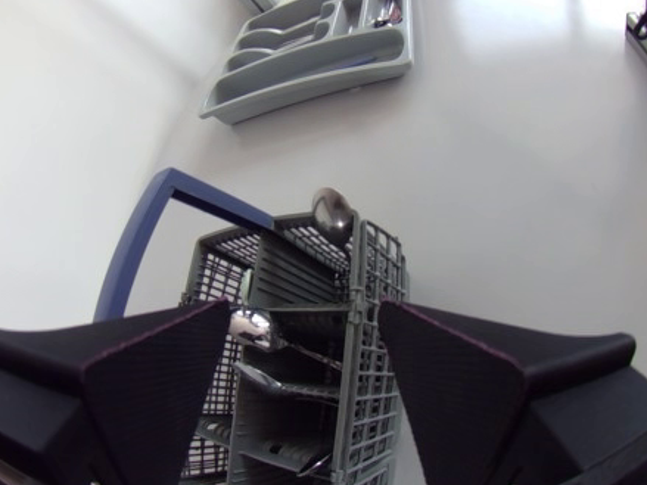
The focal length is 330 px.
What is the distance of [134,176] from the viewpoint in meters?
0.636

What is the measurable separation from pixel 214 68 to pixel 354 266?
753mm

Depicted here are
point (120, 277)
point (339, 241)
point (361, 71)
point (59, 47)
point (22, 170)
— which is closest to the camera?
point (120, 277)

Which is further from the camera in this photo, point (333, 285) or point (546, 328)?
point (333, 285)

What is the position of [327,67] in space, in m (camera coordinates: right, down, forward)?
(0.009, -0.266, 0.459)

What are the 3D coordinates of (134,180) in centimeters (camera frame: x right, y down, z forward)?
(-40.9, -13.1, 63.5)

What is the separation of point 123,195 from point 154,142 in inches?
6.19

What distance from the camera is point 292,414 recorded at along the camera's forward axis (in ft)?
0.742

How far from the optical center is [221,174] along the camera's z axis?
0.498 m

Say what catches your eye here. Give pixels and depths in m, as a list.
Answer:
- blue handle (142, 224): 0.142 m

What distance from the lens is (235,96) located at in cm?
54.8

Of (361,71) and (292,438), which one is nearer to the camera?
(292,438)

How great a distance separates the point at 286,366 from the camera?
22.2 centimetres

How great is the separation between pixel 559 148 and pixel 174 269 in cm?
51.9

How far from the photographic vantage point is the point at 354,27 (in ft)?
1.510

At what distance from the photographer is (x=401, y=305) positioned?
0.315ft

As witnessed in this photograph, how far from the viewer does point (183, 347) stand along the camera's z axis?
0.075 m

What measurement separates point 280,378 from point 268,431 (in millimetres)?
41
